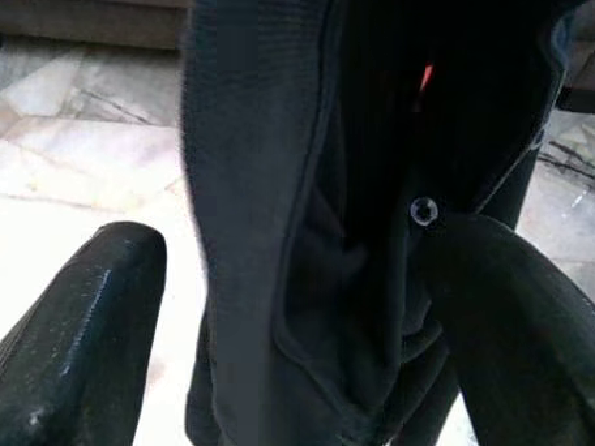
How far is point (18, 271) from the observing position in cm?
91.9

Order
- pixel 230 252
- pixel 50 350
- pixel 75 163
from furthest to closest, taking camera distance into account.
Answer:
pixel 75 163 > pixel 230 252 > pixel 50 350

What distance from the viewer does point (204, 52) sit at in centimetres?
7.0

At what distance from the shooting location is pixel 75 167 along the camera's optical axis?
1072 millimetres

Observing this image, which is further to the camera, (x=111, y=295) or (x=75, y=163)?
(x=75, y=163)

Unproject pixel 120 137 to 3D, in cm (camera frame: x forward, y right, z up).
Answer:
(113.4, -39.1, 18.9)

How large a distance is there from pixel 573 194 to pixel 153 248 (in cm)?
130.0

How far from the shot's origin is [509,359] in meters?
0.07

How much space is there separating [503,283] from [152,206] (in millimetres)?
1005

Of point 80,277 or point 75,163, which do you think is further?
point 75,163

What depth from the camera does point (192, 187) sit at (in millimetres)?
82

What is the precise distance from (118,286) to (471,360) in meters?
0.05

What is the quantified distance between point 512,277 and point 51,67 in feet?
4.58

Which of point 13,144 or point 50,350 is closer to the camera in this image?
point 50,350

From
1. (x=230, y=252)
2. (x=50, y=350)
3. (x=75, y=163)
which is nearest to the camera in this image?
(x=50, y=350)

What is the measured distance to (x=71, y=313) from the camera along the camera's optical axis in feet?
0.21

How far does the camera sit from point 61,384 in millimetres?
57

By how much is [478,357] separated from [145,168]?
107.2 centimetres

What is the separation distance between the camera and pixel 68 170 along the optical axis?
1.06 meters

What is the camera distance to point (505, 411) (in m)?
0.07

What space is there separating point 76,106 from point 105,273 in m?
1.24

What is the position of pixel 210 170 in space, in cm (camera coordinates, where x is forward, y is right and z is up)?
(8.1, -1.4, 0.8)

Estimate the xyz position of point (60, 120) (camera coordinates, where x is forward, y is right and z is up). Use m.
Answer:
(1.148, -0.535, 0.231)
